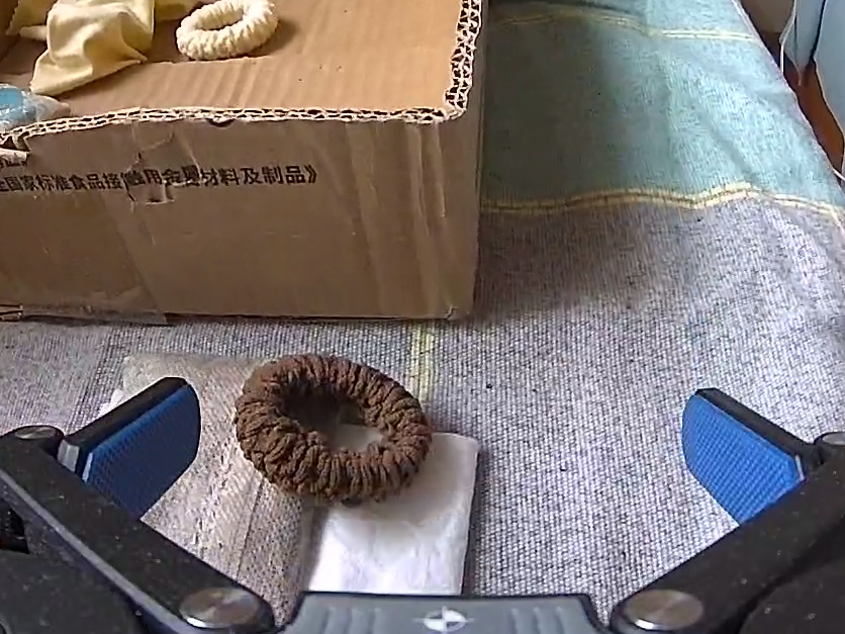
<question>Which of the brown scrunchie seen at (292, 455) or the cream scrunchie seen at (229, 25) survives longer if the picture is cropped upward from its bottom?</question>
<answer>the cream scrunchie</answer>
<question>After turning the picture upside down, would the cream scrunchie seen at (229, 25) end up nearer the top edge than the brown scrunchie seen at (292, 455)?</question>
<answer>no</answer>
